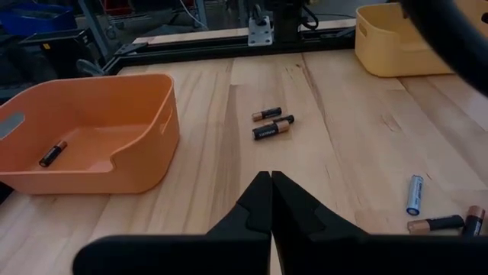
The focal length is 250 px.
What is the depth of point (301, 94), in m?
0.392
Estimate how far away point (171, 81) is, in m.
0.297
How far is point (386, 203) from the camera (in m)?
0.236
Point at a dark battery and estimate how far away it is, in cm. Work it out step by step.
Pixel: (52, 153)
Opposite edges: (41, 165), (65, 142)
Span in pixels = sqrt((65 - 41)^2 + (165 - 142)^2) = 33 px
Real span ≈ 4.1 cm
Distance from the camera = focal length * real span / span in pixels = 250 * 4.1 / 33 = 31.1 cm
